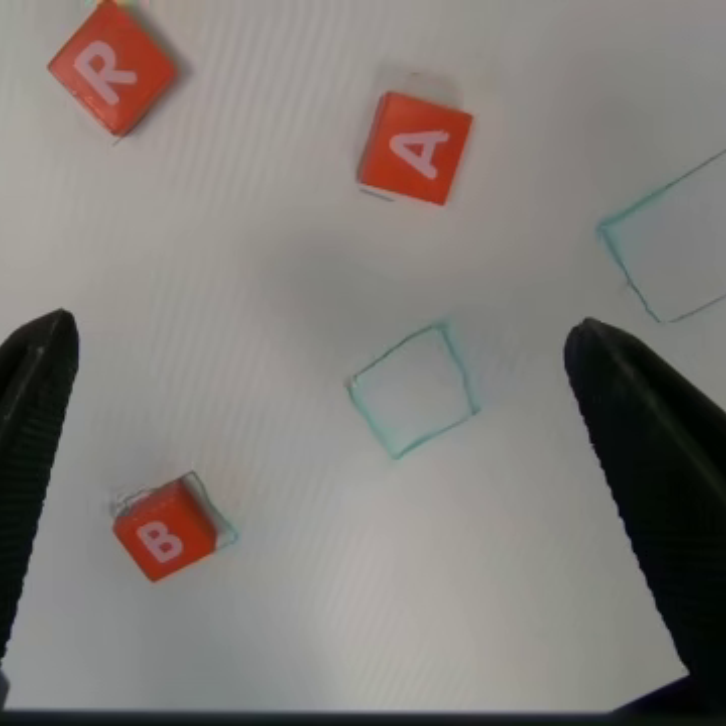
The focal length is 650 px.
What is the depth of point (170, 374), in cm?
25.0
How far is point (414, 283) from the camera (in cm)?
23.9
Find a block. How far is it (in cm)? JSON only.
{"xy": [420, 130], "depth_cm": 20.8}
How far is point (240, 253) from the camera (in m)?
0.236
